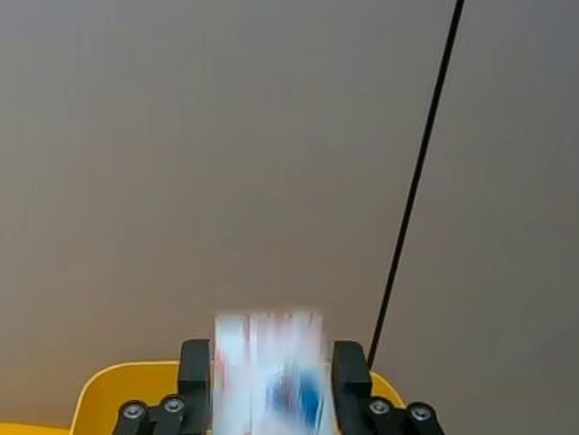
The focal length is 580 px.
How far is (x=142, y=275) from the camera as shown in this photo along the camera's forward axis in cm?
34.2

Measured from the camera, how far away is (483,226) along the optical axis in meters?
0.36

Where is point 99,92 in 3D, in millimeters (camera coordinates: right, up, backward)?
(-98, 64, -291)

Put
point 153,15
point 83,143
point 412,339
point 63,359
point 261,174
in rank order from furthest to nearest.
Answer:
point 412,339
point 63,359
point 261,174
point 83,143
point 153,15

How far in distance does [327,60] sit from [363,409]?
7.96 inches

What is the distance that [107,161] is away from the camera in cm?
30.7

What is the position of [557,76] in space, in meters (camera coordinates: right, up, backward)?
(0.144, 0.076, -0.327)

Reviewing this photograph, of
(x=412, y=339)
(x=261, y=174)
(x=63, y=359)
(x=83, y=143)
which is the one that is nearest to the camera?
(x=83, y=143)

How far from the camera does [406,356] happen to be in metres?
0.40

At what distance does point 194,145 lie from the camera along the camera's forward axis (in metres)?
0.31

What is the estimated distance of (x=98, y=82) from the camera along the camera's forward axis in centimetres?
28.9

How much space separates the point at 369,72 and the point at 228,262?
5.31 inches

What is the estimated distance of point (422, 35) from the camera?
305mm

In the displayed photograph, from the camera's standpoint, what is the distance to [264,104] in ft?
1.01

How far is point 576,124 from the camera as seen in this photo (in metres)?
0.34

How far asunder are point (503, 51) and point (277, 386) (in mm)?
243

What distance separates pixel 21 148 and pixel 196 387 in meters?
0.21

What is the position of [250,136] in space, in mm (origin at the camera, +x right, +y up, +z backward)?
(-22, 44, -314)

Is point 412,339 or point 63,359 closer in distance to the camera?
point 63,359

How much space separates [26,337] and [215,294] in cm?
12.4

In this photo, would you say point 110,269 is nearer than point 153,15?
No

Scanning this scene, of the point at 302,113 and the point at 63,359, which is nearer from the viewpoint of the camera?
the point at 302,113

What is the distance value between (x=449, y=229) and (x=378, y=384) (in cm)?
11.5
